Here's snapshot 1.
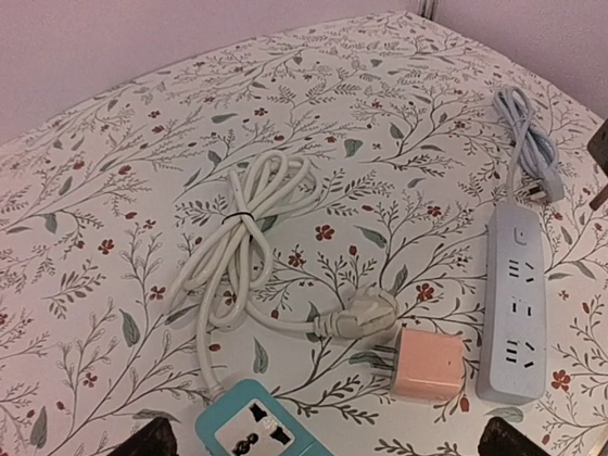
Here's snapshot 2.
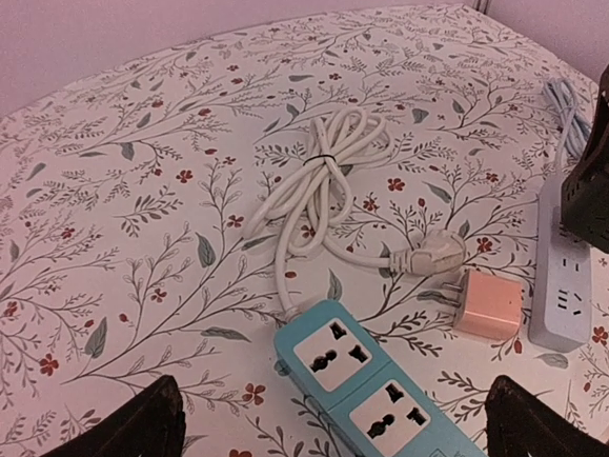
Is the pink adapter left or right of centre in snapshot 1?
Right.
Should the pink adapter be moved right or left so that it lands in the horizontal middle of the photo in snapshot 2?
Left.
